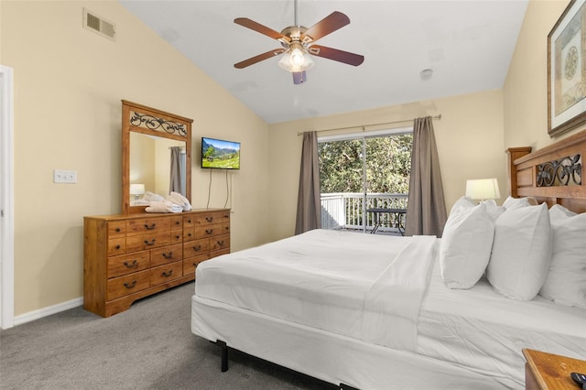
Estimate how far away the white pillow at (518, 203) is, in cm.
168.5
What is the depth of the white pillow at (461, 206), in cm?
213.5
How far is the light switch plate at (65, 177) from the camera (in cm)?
264.1
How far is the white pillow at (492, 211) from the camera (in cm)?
177.3
